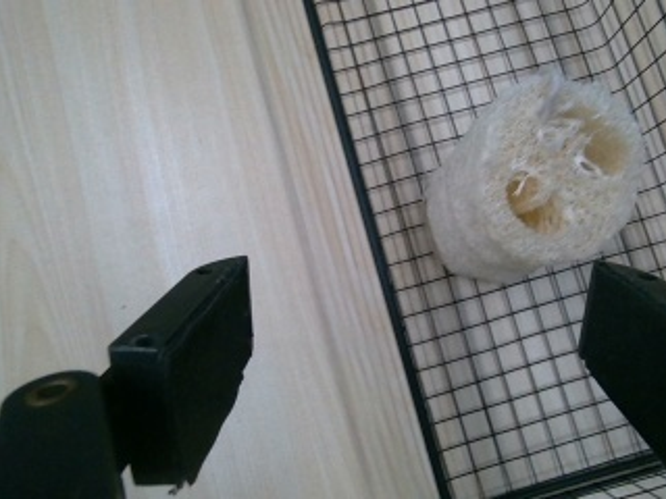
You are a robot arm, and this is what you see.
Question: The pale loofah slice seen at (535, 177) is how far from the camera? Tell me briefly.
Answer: It's roughly 14 centimeters from the lens.

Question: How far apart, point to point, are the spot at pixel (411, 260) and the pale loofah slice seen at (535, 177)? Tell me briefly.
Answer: They're about 9 centimeters apart.

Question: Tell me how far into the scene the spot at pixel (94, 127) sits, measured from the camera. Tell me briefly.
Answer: It's about 24 centimeters away.

